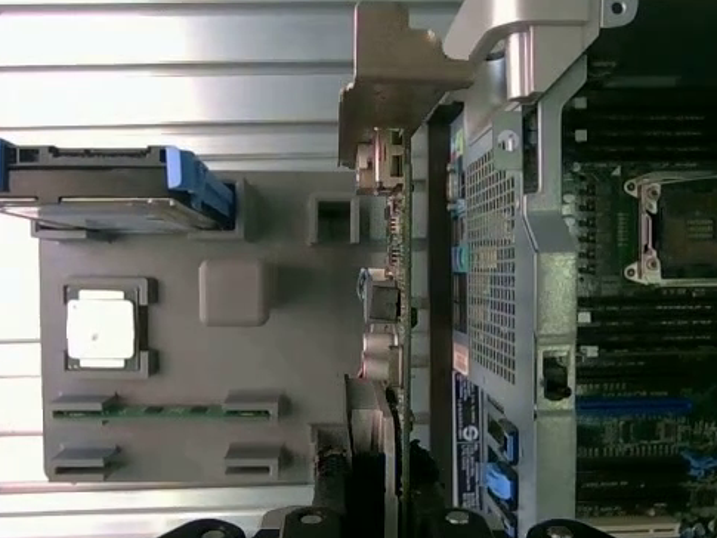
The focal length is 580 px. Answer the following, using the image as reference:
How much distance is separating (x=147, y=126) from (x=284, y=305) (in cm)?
15.1

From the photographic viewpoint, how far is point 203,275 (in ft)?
0.816

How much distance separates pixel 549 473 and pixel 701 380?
21.9 centimetres

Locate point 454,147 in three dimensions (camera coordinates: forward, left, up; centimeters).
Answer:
(37.1, -6.0, 7.6)

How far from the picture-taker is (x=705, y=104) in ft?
1.266

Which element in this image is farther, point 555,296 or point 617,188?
point 617,188

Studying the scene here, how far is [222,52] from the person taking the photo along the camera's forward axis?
15.48 inches

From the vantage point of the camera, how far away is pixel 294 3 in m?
0.395

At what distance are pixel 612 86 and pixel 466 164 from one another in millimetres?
122

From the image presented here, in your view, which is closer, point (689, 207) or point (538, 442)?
point (538, 442)

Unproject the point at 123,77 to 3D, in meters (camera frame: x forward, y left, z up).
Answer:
(0.392, 0.158, 0.128)

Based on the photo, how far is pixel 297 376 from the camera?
1.278 feet

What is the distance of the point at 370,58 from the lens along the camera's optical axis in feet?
0.390

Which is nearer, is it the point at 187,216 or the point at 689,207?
the point at 187,216

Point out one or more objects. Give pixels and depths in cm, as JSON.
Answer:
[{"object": "gpu", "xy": [389, 308], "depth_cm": 14.9}, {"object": "tray", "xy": [266, 293], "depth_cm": 25.3}, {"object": "open computer case", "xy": [506, 232], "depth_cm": 27.0}]

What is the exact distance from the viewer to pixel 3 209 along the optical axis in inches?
9.95

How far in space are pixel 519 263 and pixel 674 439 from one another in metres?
0.230

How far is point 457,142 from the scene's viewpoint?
36.3 centimetres
